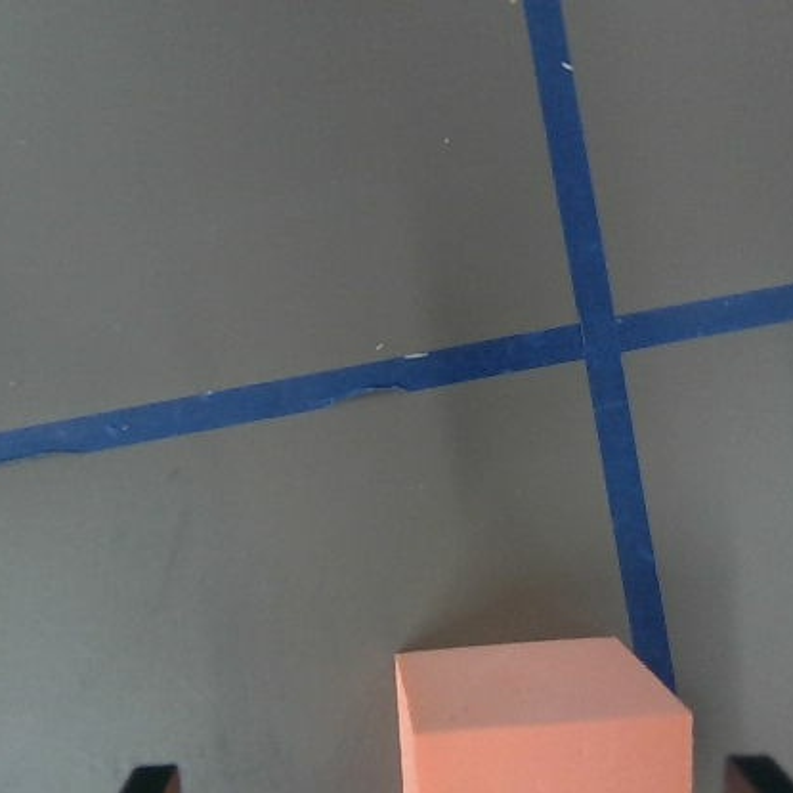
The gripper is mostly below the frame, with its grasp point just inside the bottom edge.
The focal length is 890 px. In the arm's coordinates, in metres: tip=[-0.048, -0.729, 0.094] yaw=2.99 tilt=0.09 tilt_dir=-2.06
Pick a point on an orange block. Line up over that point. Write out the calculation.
Orange block: at (543, 750)
Spot straight below the gripper: (435, 736)
Gap right in the picture ≈ 0.023 m
Gap up in the picture ≈ -0.004 m
Picture right, in the arm's axes = (cos(yaw), sin(yaw)) = (cos(2.99), sin(2.99)) = (-0.989, 0.151)
Picture up, in the arm's axes = (-sin(yaw), cos(yaw)) = (-0.151, -0.989)
Move = gap right × picture right + gap up × picture up = 0.023 × (-0.989, 0.151) + (-0.004) × (-0.151, -0.989) = (-0.022, 0.007) m
Target = tip + move = (-0.048, -0.729) + (-0.022, 0.007) = (-0.070, -0.722) m
Distance to move = √((-0.022)² + 0.007²) = 0.023 m
Lined up already (within 0.02 m)? 0.023 ≥ 0.02, so no
